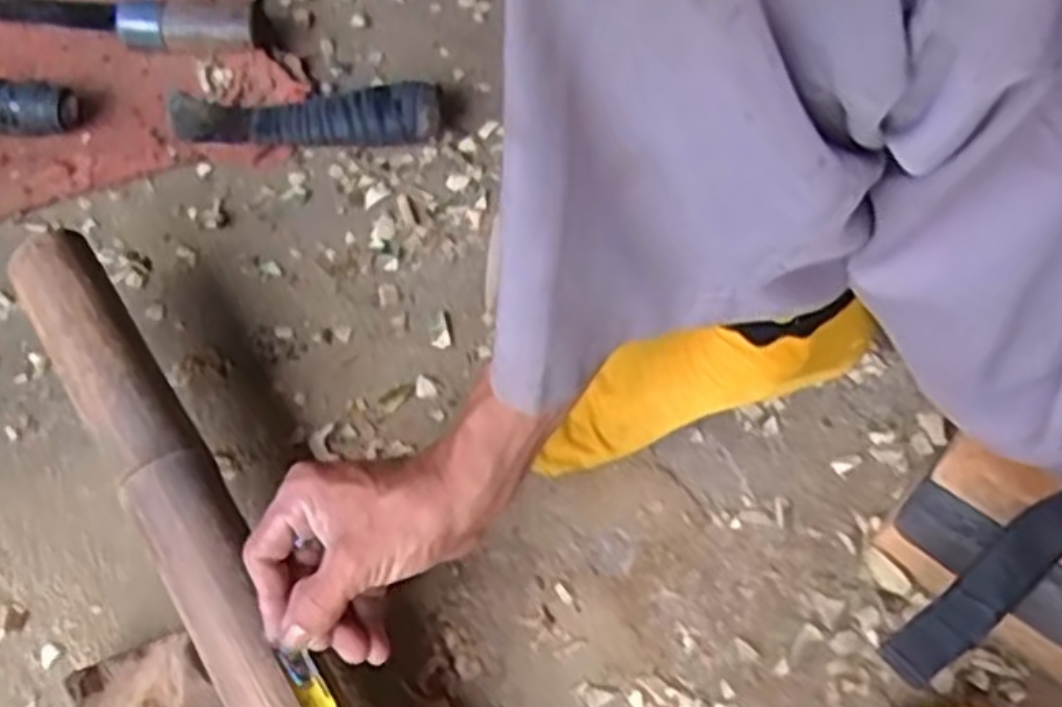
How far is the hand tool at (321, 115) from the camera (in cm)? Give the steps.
Edges: (171, 125), (441, 111)
Actual size across the line of sight ~ 19.6 cm
Size in pixels = sqrt((441 - 171)**2 + (125 - 111)**2) = 270 px
Focal length ~ 990 px
Depth = focal length * actual size / size in pixels = 990 * 19.6 / 270 = 71.9 cm
